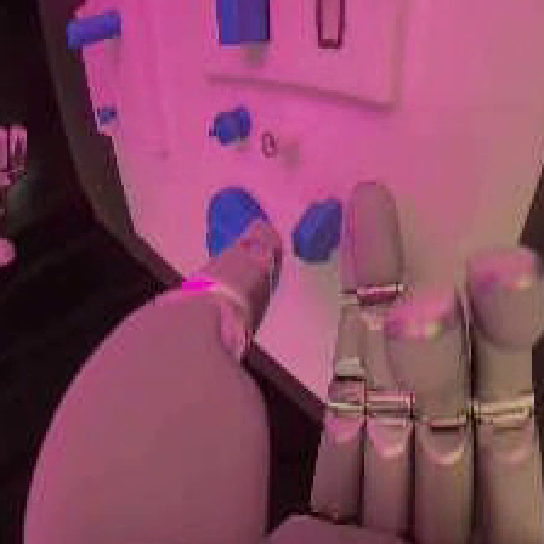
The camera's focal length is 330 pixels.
Question: What's the spatial distance between the disc at x=229, y=217 and the spot at pixel x=319, y=314? Give it in millimeters.
Answer: Close to 69 mm.

Question: How far away does the disc at x=229, y=217 sit from the point where this was shot? Give it in millimeters.
Answer: It's 191 mm away.

Question: Which is farther out, the spot at pixel x=319, y=202 or the spot at pixel x=319, y=314?
Answer: The spot at pixel x=319, y=314 is deeper.

